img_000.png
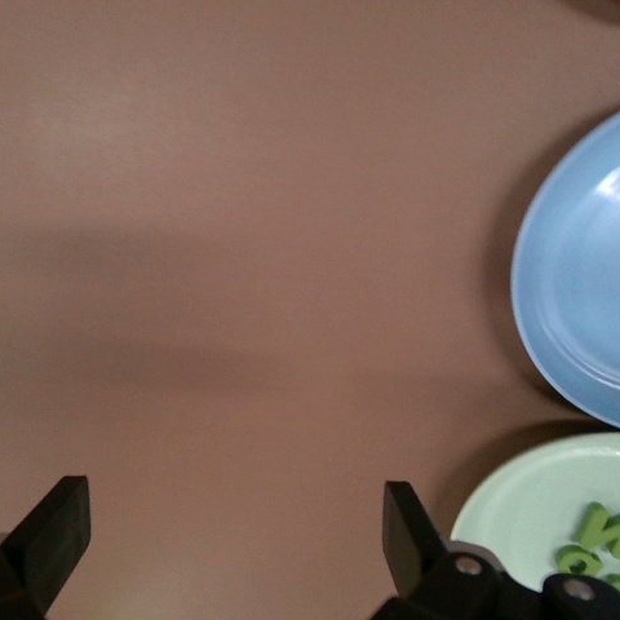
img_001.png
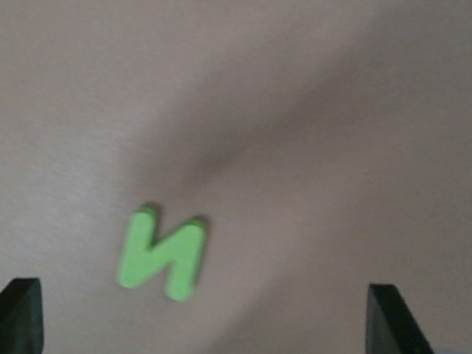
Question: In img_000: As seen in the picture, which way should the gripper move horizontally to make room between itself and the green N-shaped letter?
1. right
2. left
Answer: 2

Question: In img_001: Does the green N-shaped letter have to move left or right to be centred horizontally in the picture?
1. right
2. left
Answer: 1

